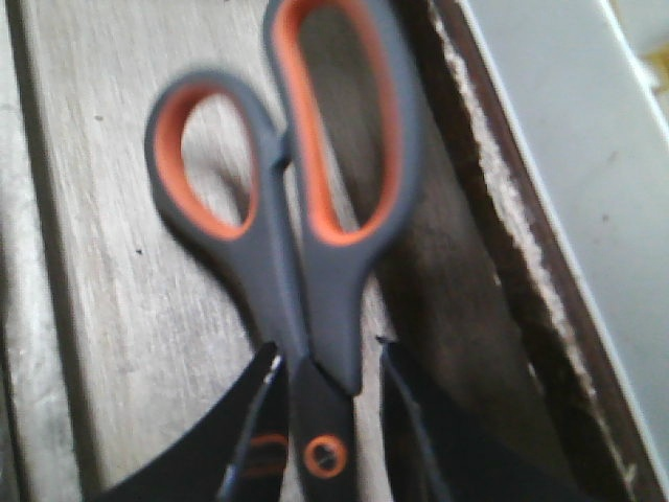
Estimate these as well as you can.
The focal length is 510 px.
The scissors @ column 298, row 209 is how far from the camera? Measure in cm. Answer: 11.2
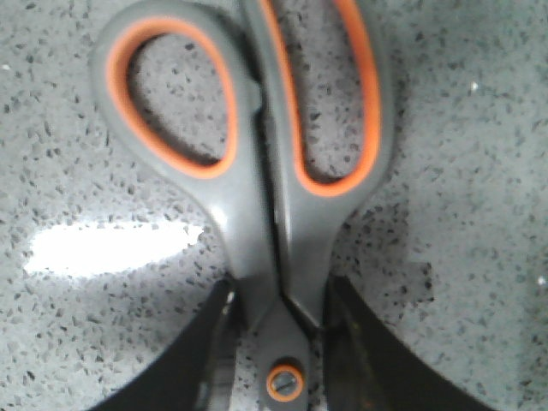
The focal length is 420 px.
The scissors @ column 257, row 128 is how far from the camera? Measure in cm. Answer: 12.0
